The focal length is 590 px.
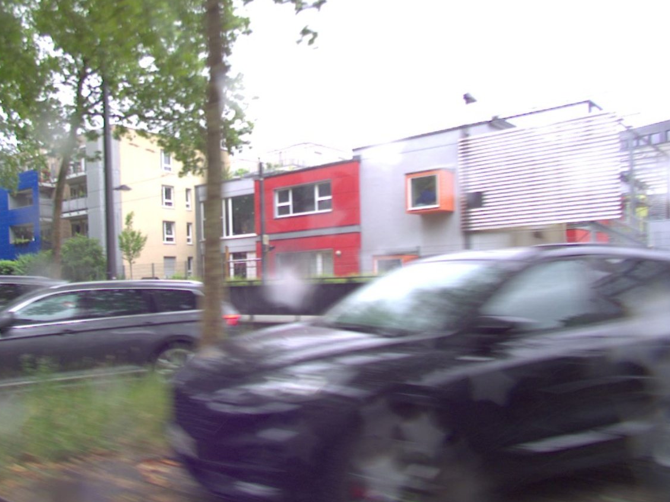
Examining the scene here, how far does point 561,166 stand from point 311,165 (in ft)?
131

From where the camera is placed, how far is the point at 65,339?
662 centimetres

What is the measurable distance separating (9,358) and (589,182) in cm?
2257

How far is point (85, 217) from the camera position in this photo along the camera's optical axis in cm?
4275

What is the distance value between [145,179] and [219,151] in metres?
40.2

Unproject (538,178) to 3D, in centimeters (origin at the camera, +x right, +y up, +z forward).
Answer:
(798, 277, 2533)

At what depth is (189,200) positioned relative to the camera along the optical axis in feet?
158

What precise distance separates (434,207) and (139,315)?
2122 cm

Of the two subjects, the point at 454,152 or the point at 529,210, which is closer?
the point at 529,210

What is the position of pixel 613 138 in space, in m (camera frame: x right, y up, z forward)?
(10.09, 3.95, 23.83)

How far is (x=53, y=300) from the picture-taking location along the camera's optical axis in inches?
263

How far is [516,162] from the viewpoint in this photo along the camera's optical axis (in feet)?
84.7

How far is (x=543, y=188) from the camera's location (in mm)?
25186

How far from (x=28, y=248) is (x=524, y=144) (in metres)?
37.3

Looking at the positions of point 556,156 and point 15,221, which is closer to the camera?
point 556,156

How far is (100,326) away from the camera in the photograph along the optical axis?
6838 mm

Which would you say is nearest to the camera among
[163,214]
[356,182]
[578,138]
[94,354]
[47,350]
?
[47,350]

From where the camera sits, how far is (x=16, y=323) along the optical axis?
6.44m

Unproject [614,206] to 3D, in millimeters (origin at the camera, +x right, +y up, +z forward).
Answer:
(10174, 1548, 23833)

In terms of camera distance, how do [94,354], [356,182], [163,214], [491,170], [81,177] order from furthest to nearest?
[163,214]
[81,177]
[356,182]
[491,170]
[94,354]

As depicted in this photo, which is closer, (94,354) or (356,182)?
(94,354)

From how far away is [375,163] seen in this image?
98.2ft

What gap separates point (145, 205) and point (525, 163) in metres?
28.5
